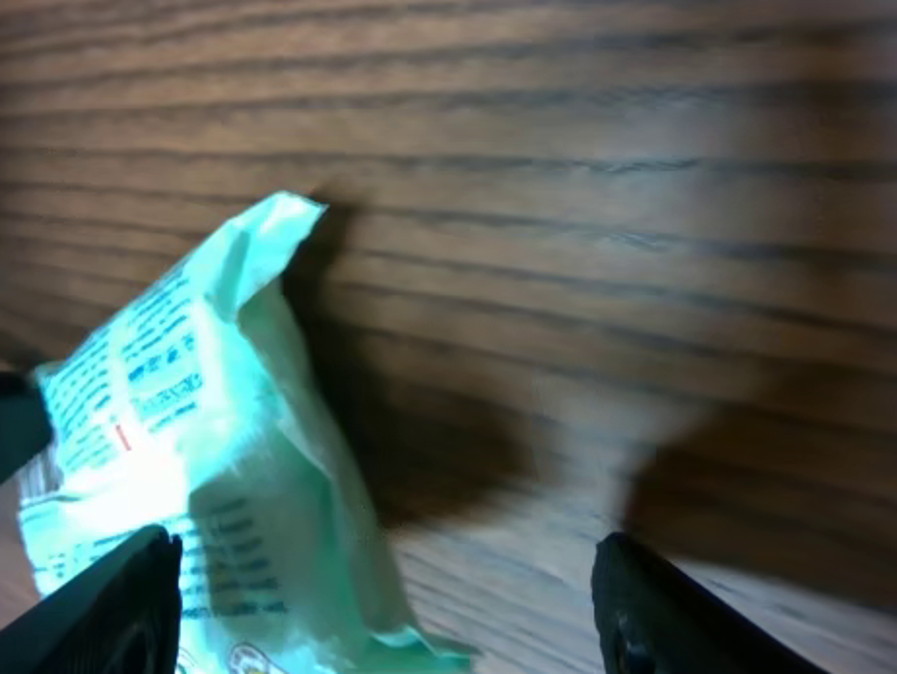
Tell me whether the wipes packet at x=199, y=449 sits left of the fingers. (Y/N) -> Y.
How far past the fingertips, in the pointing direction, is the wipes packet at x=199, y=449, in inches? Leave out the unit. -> 0.3
